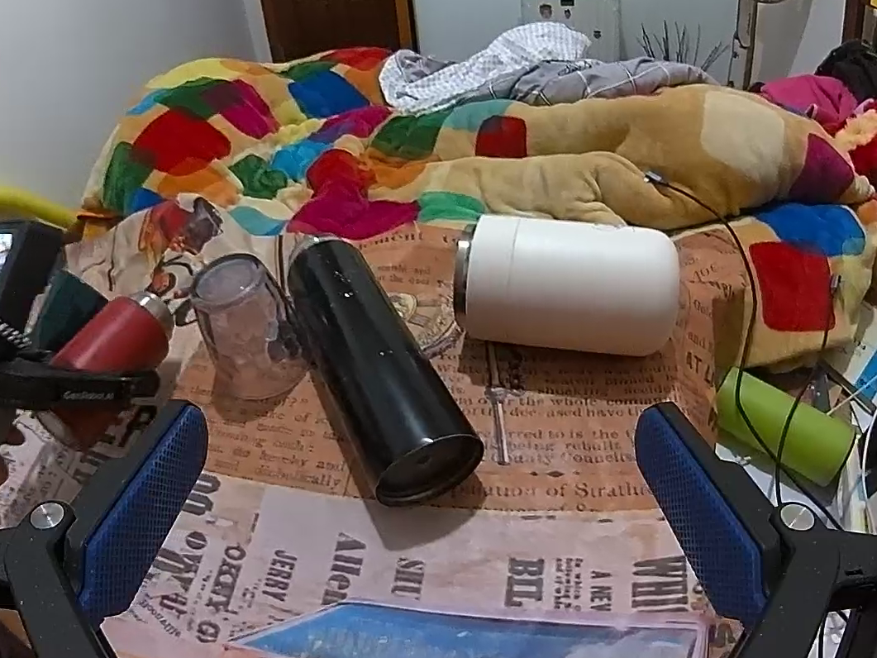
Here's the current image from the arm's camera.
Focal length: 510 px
From the camera's view, which side of the black flask @ (383,372) faces away from the red cup, left or right, so a sideways reach there won't hit the red cup?
Right.

Suppose the white flask @ (565,285) and the black flask @ (383,372) swapped positions. From the camera's view, which side of the black flask @ (383,372) would the white flask @ (565,285) sit on, left or right?
Left.

Suppose the white flask @ (565,285) gets packed so it sits right over the red cup. In the photo, does the white flask @ (565,285) move right or left?
Left.

